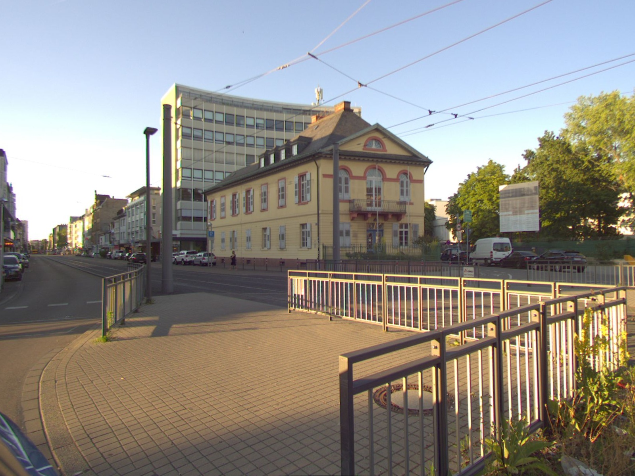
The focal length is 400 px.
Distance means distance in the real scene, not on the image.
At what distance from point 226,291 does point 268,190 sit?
2447cm

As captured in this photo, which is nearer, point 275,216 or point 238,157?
point 275,216

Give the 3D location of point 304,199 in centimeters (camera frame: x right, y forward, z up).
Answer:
(-112, 3405, 322)

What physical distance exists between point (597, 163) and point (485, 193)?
69.5 feet

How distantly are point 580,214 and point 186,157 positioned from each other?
186 ft

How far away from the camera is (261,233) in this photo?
3930 centimetres

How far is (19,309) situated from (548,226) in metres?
60.7

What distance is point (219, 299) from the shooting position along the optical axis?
1168 cm

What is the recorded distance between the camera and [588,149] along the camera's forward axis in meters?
57.2

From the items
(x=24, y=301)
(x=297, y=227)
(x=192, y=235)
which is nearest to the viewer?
(x=24, y=301)

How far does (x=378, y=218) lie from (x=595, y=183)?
42.9 m

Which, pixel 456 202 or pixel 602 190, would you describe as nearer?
pixel 602 190

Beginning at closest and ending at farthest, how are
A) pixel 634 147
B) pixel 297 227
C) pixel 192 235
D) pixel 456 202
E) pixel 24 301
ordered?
1. pixel 24 301
2. pixel 297 227
3. pixel 634 147
4. pixel 192 235
5. pixel 456 202

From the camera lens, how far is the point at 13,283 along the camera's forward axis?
72.1 feet

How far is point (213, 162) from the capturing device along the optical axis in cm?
6551

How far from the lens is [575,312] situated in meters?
8.54

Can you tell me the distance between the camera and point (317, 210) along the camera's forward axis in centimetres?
3143

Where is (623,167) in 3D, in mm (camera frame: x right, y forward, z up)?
(35238, 44869, 7930)

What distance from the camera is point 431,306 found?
9.76 meters

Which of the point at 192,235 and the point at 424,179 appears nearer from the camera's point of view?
the point at 424,179

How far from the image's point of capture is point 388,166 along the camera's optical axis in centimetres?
3299

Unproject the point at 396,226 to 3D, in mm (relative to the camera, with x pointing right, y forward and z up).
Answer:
(6617, 33038, 970)

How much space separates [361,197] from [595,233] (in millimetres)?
36449
